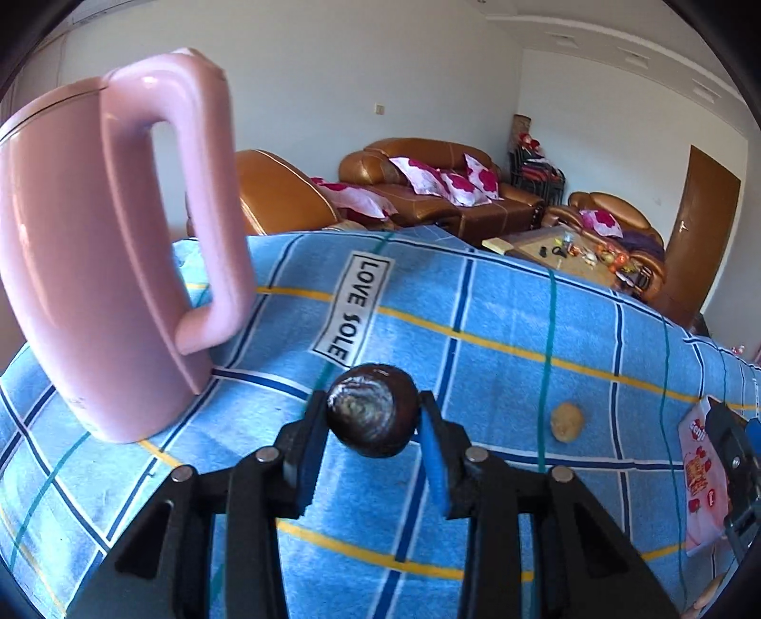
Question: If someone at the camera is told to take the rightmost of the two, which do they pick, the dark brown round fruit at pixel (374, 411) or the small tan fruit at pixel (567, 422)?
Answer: the small tan fruit

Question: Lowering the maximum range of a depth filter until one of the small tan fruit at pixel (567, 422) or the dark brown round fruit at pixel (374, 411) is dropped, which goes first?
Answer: the small tan fruit

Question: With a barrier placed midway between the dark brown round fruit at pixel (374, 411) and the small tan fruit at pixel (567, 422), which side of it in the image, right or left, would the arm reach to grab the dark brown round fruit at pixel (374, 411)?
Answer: left

